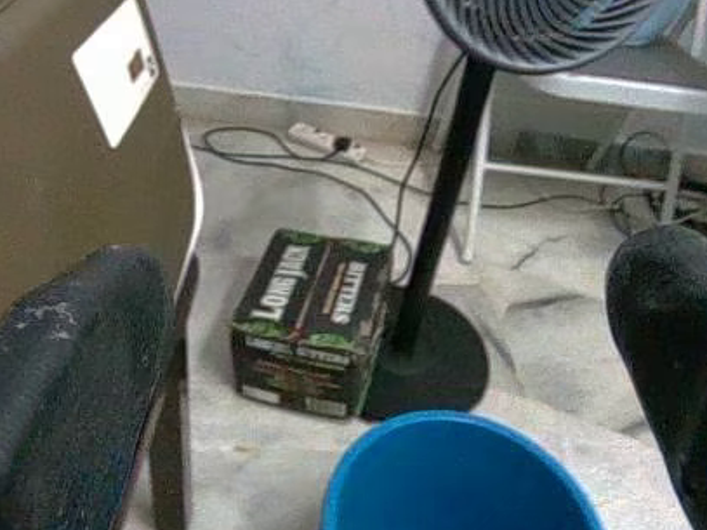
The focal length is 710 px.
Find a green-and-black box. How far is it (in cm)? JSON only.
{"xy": [306, 322], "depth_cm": 95.3}
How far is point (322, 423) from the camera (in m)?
1.009
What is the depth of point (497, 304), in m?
1.252
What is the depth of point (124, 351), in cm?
8.5
